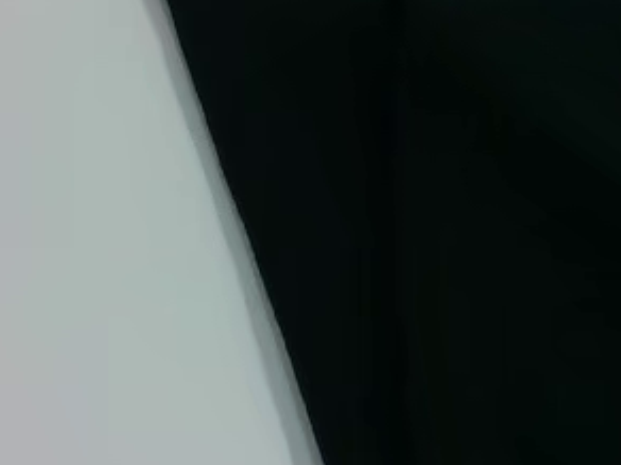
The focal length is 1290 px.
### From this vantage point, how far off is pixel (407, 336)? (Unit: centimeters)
That's 21.9 cm.

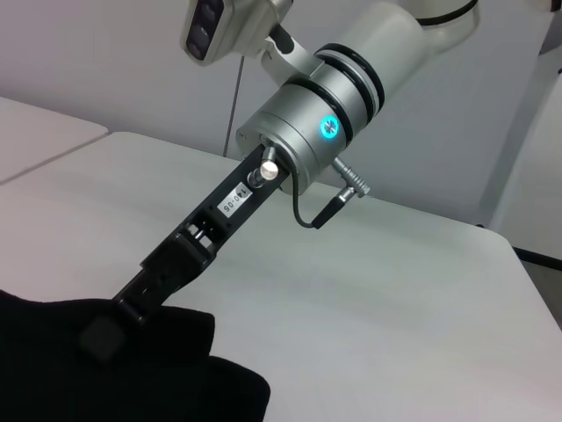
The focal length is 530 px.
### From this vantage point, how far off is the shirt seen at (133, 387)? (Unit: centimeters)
That's 31.0 cm.

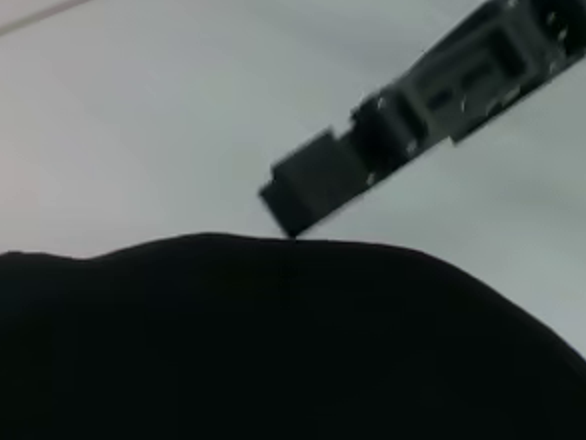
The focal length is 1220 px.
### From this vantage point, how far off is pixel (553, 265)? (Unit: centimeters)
That's 48.8 cm.

